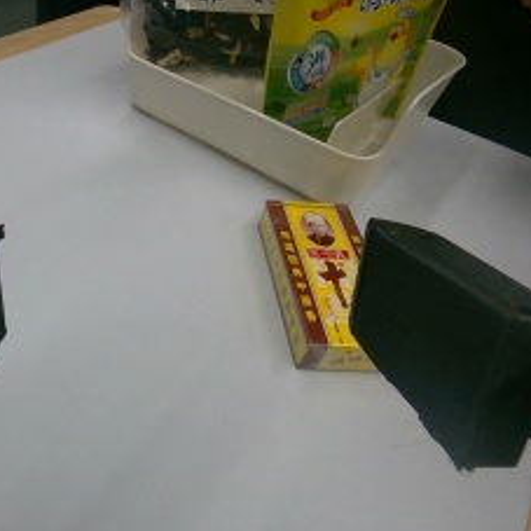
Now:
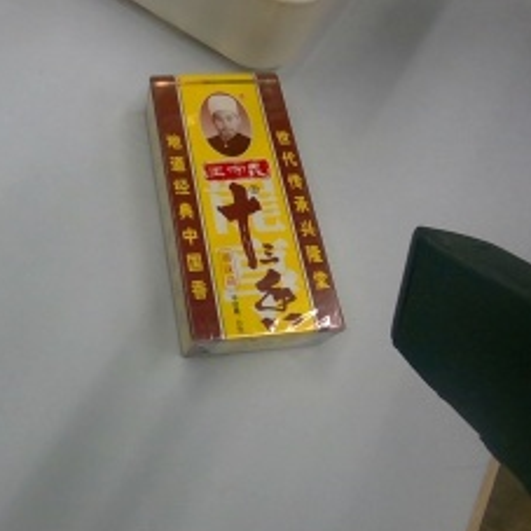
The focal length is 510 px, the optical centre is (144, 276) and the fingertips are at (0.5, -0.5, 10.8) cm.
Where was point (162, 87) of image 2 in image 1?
[274, 206]
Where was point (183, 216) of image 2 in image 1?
[295, 275]
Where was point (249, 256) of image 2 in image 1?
[341, 301]
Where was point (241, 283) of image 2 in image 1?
[338, 315]
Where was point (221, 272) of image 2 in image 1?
[324, 308]
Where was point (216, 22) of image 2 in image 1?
[305, 174]
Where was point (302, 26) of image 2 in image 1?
[367, 176]
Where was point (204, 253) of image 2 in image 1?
[312, 296]
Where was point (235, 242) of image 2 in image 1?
[331, 292]
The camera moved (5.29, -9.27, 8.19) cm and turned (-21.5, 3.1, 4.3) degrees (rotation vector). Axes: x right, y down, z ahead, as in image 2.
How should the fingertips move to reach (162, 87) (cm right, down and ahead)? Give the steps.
Same point in image 1: (274, 206)
Lens distortion: small
Without the rotation = (274, 206) rotated by (21.5, -3.1, -4.3) degrees = (246, -18)
Disparity in y = -18 − 87 = -105 px
Pixels from centre = -18 − 276 = -294 px
Depth = (focal length × move down − pixels from centre × move ahead) ÷ disparity = (510 × (-9.27) − (-294) × 8.19) ÷ (-105) = (-4727.7 − (-2407.86)) ÷ (-105) = -2319.84 ÷ (-105) = 22.1 cm
Right of the camera = (x − centre x) × depth ÷ focal length = (162 − 144) × 22.1 ÷ 510 = 0.8 cm
Down from the camera = (y − centre y) × depth ÷ focal length = (87 − 276) × 22.1 ÷ 510 = -8.2 cm
From the fingertips = (right, down, depth) − fingertips = (0.8, -8.2, 22.1) − (0.5, -0.5, 10.8) = (0.3, -7.7, 11.3) cm
Between the fingers? no
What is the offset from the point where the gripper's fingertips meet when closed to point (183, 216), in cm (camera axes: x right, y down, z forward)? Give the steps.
Same point in image 1: (295, 275)
Lens distortion: small
Without the rotation = (295, 275) rotated by (21.5, -3.1, -4.3) degrees = (268, 64)
Disparity in y = 64 − 216 = -152 px
Pixels from centre = 64 − 276 = -212 px
Depth = (focal length × move down − pixels from centre × move ahead) ÷ disparity = (510 × (-9.27) − (-212) × 8.19) ÷ (-152) = (-4727.7 − (-1736.28)) ÷ (-152) = -2991.42 ÷ (-152) = 19.7 cm
Right of the camera = (x − centre x) × depth ÷ focal length = (183 − 144) × 19.7 ÷ 510 = 1.5 cm
Down from the camera = (y − centre y) × depth ÷ focal length = (216 − 276) × 19.7 ÷ 510 = -2.3 cm
From the fingertips = (right, down, depth) − fingertips = (1.5, -2.3, 19.7) − (0.5, -0.5, 10.8) = (1.0, -1.8, 8.9) cm
Between the fingers? no
